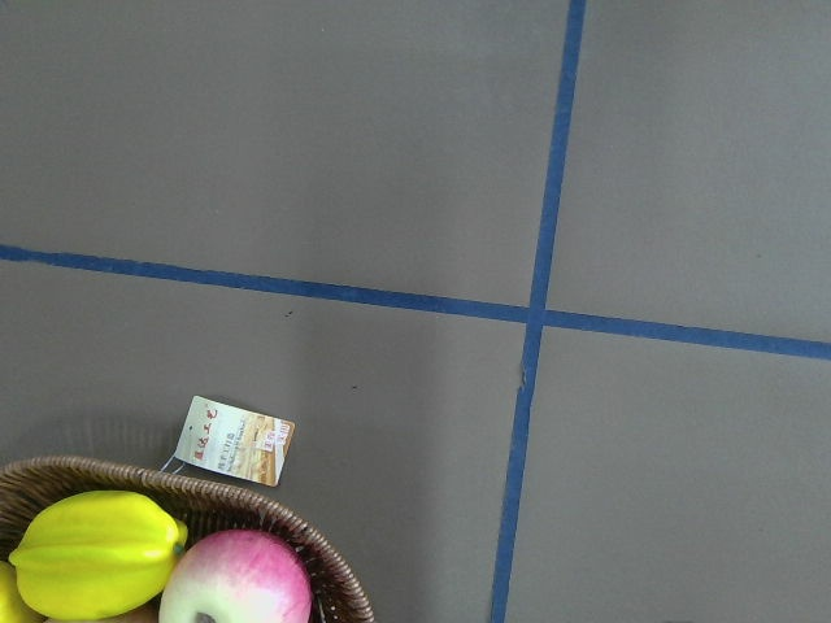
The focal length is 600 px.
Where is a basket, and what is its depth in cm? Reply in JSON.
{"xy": [212, 506], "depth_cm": 37.1}
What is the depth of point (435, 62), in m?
0.383
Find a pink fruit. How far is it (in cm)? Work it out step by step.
Location: (240, 576)
Endpoints: (170, 576), (307, 576)
Apparent span = 307 - 170 = 137 px
Physical span ≈ 7.4 cm
Depth = focal length × physical span / apparent span = 600 × 7.4 / 137 = 32.4 cm
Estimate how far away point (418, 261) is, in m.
0.384
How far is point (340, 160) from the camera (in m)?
0.390
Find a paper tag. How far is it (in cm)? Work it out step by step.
Location: (226, 440)
Endpoints: (183, 427), (284, 455)
Apparent span = √((284 - 183)² + (455 - 427)²) = 105 px
Physical span ≈ 7.0 cm
Depth = focal length × physical span / apparent span = 600 × 7.0 / 105 = 40.0 cm
